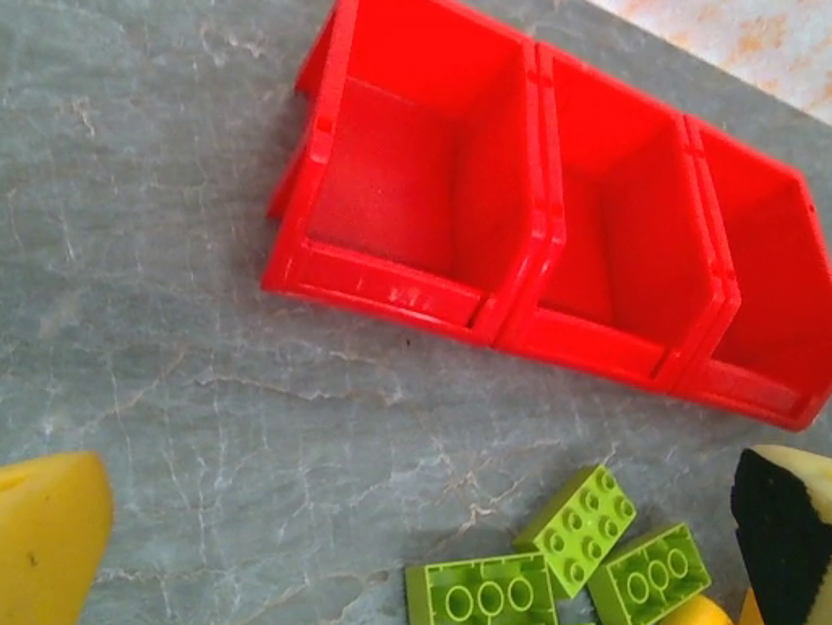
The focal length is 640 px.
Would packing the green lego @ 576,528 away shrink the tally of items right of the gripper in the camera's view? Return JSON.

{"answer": "yes"}

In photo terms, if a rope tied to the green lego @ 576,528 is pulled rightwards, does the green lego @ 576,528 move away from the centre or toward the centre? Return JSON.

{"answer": "away from the centre"}

